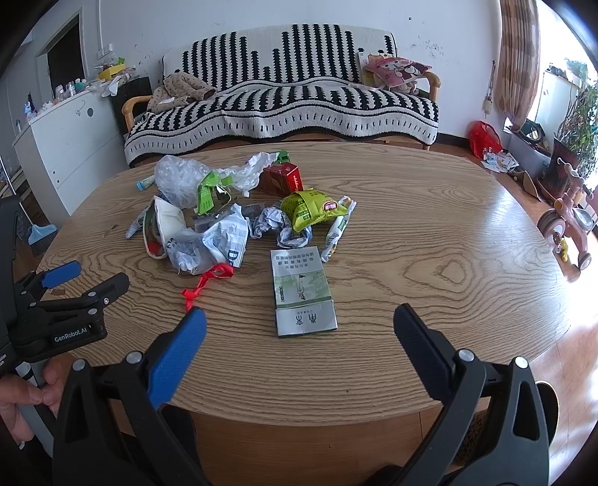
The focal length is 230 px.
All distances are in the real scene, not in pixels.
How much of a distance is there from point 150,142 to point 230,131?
17.63 inches

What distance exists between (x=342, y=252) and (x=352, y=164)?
23.9 cm

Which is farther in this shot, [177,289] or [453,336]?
[177,289]

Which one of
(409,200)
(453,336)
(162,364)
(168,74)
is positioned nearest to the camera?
(162,364)

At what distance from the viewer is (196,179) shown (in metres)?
0.301

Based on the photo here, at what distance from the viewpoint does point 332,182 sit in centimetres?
38.7

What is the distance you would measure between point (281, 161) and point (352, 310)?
315 mm

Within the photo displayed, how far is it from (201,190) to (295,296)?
0.160 meters

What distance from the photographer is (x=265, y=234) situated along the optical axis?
307 mm

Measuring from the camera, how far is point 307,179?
39.9 cm

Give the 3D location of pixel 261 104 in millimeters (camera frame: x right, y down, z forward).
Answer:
(-171, -620, 864)

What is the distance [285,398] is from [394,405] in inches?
3.81

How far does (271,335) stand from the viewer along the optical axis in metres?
0.210

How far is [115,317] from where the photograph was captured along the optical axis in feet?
0.709

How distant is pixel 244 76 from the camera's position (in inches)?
44.31

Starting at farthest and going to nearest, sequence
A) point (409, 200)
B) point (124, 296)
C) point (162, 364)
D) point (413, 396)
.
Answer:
1. point (409, 200)
2. point (124, 296)
3. point (413, 396)
4. point (162, 364)

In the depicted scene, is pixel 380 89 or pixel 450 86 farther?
pixel 450 86

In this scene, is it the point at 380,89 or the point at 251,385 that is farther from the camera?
the point at 380,89

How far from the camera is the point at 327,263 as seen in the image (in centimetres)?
26.9

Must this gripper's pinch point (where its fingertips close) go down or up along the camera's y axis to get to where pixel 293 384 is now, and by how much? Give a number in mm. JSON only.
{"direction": "down", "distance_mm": 86}

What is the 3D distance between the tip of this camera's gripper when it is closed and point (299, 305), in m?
0.092

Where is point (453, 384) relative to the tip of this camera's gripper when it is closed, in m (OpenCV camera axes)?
(0.051, 0.011, -0.075)

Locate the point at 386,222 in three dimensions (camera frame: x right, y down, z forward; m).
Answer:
(0.123, -0.033, 0.313)

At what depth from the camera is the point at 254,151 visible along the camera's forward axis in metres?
0.500

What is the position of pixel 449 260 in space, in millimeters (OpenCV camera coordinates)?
(199, 20, 259)

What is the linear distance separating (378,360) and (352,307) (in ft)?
0.203

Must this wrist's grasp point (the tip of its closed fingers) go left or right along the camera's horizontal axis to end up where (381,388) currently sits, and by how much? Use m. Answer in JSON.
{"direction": "right", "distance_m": 0.071}
